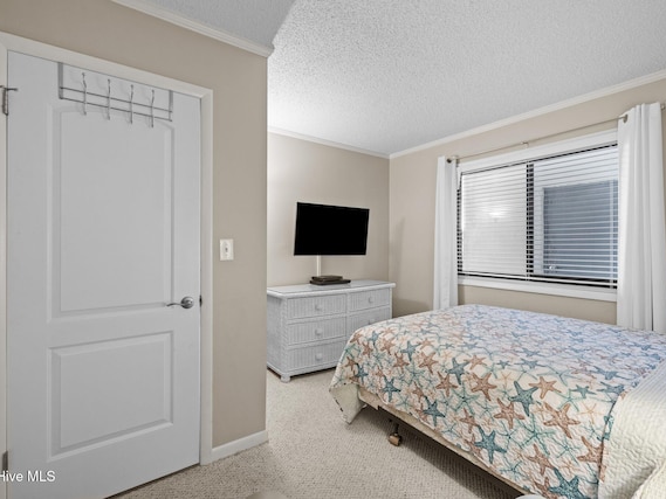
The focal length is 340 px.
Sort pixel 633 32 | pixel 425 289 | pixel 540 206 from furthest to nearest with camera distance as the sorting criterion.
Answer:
1. pixel 425 289
2. pixel 540 206
3. pixel 633 32

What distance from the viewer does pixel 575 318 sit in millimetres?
2959

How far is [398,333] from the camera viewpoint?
7.35 ft

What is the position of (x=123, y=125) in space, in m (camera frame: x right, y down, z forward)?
(-1.05, -0.62, 1.66)

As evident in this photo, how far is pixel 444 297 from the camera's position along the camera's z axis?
3.81 m

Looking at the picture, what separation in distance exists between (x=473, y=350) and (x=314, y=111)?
7.95 feet

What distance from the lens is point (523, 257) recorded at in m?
3.38

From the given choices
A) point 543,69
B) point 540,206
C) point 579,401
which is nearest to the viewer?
point 579,401

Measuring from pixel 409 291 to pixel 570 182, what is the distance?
2.07 metres

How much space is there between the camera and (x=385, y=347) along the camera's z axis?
2177 mm

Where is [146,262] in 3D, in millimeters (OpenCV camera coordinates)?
(-966, 66, 1734)

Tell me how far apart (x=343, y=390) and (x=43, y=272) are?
1871 millimetres

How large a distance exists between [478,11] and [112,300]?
241cm

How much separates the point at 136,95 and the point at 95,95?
0.59ft

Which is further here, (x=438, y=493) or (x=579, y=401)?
(x=438, y=493)

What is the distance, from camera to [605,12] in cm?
186

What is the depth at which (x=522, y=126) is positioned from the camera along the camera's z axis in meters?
3.32

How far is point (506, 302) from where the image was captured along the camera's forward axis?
3.47m

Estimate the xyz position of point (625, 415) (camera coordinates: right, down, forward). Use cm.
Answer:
(106, 60, 126)

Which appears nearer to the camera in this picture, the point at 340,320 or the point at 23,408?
the point at 23,408

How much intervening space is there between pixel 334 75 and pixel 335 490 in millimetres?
2635

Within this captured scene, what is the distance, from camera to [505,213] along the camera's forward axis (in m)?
3.54
